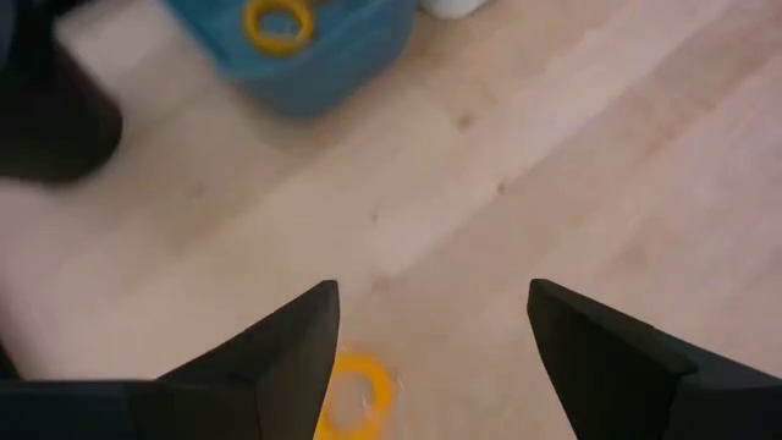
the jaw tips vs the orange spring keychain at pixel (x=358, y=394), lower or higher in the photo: higher
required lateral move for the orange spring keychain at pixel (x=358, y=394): left
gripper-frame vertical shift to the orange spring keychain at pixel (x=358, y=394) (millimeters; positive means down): 117
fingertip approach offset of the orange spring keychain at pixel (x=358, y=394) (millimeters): 87
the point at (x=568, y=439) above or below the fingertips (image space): below
